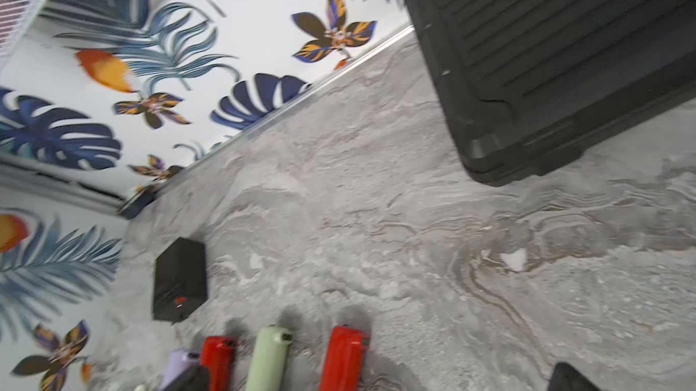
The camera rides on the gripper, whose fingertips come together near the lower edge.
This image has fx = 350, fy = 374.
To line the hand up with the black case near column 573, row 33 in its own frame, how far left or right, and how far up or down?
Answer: Move 5.6 inches right and 2.7 inches up.
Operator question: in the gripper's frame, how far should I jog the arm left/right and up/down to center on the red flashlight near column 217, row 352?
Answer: You'd move 8.3 inches left and 11.0 inches down.
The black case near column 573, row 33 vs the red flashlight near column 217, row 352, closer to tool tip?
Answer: The answer is the black case.
